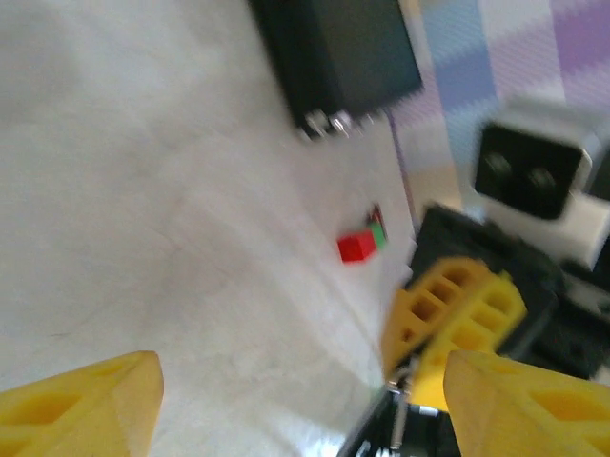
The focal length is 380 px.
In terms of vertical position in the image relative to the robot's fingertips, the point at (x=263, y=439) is further down.
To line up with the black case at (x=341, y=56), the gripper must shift right.
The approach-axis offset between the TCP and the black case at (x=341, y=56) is 36.4 centimeters.
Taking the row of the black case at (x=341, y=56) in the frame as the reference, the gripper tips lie below it.
